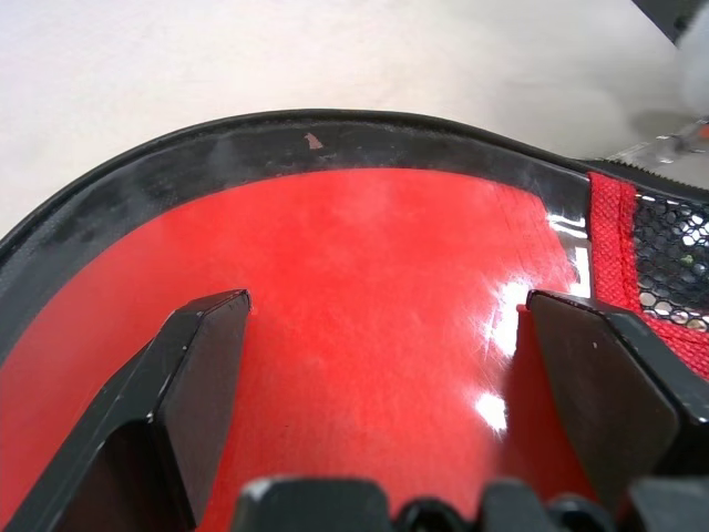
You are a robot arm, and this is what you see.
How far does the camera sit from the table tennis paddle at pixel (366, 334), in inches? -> 4.2
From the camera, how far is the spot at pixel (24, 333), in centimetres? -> 10.4
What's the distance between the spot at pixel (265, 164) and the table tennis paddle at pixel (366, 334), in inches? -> 2.6
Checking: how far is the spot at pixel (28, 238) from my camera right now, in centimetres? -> 11.4
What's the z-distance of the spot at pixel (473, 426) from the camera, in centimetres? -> 9.4
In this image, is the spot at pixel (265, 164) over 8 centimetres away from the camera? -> yep
